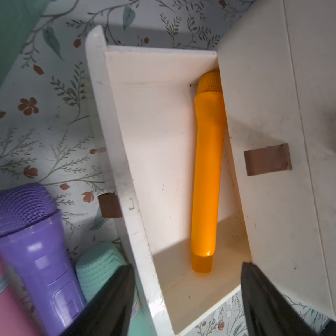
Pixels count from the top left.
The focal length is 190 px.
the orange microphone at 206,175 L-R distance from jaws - 27 mm to the right
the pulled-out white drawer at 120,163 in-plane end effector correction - 52 mm to the left and 22 mm up
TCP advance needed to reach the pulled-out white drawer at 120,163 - 74 mm
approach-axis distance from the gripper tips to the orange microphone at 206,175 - 144 mm
